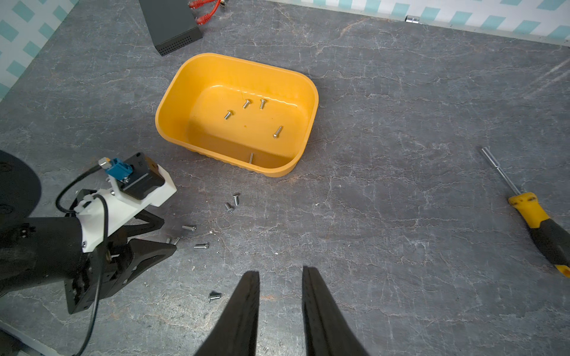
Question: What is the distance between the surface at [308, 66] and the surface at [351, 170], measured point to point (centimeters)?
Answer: Around 22.0 cm, point to point.

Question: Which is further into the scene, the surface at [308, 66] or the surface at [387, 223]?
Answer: My answer is the surface at [308, 66].

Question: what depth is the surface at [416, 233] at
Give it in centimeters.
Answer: Depth: 30.0 cm.

